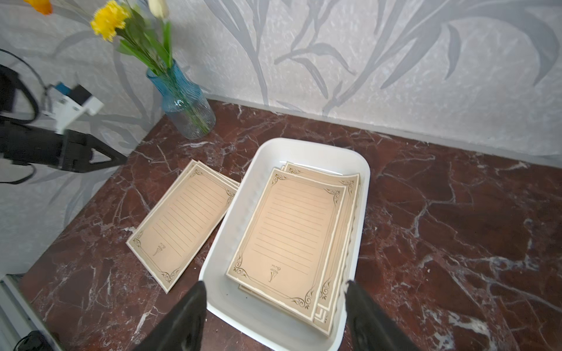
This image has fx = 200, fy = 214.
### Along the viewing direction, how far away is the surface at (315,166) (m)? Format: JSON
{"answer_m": 0.485}

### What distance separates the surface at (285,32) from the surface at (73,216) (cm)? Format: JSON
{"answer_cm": 80.4}

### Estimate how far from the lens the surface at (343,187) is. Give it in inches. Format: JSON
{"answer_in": 17.7}

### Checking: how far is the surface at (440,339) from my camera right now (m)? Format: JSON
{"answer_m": 0.307}

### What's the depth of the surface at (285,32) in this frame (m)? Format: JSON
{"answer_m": 0.468}

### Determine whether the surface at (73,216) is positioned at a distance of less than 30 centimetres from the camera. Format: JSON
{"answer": false}

